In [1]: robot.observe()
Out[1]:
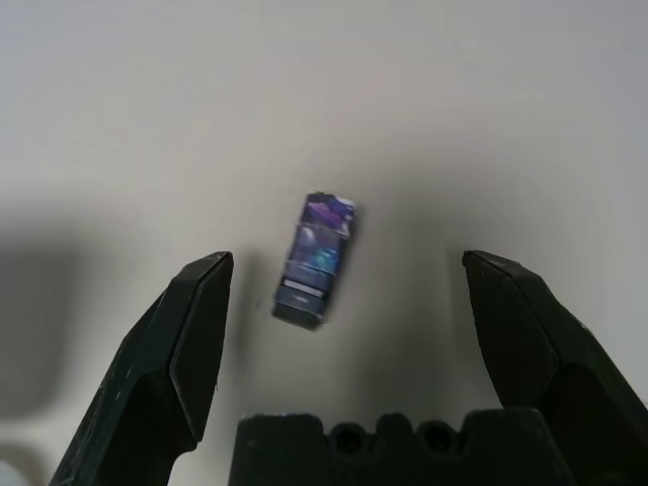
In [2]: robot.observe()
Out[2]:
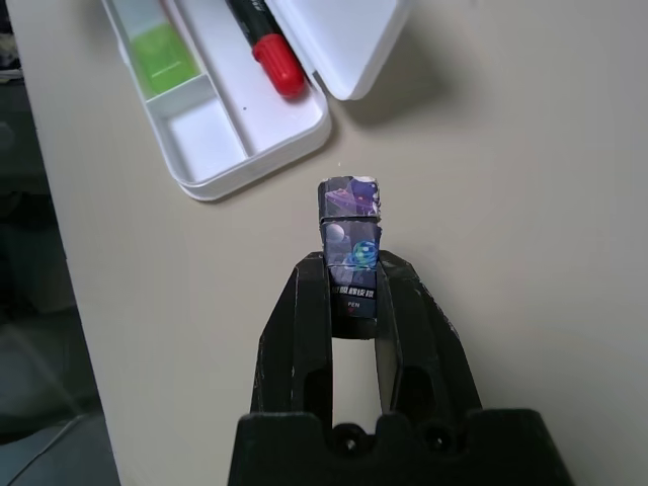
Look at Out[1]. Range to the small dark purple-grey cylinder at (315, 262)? Roughly 13.4 cm
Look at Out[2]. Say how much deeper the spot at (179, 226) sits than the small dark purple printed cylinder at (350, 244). Roughly 9.3 cm
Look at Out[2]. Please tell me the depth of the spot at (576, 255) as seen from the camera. Roughly 17.6 cm
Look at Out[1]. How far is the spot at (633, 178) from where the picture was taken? Roughly 15.1 cm
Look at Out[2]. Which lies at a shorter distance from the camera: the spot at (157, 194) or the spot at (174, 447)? The spot at (174, 447)
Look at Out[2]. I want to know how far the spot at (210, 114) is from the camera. Roughly 22.3 cm
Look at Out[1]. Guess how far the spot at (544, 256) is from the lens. Roughly 14.4 cm
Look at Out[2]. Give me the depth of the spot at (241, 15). Roughly 22.1 cm
